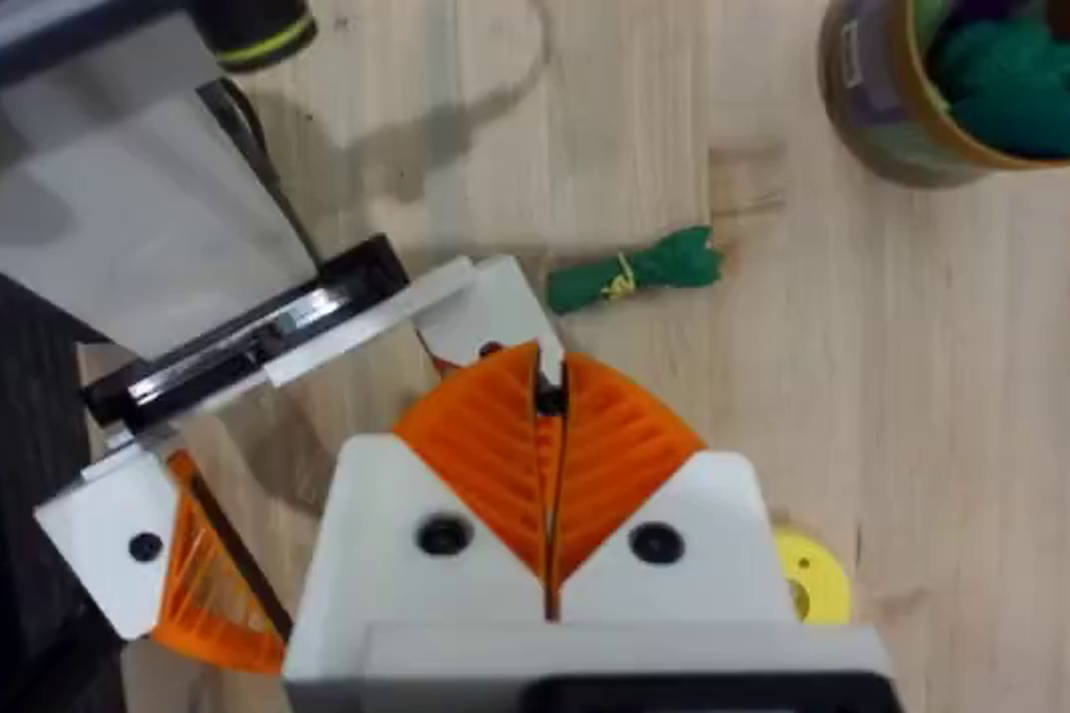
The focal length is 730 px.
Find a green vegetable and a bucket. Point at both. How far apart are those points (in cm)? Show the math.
Green vegetable: pixel (638, 271), depth: about 40.8 cm
Bucket: pixel (964, 91), depth: about 38.0 cm
Gap in the image plane: about 18.9 cm
Depth gap = 40.8 - 38.0 = 2.8 cm
Total distance = sqrt(gap in the image plane^2 + depth gap^2) = sqrt(18.9^2 + 2.8^2) = 19.1 cm
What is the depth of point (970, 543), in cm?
46.4
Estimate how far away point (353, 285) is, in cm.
22.4
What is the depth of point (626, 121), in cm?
41.6
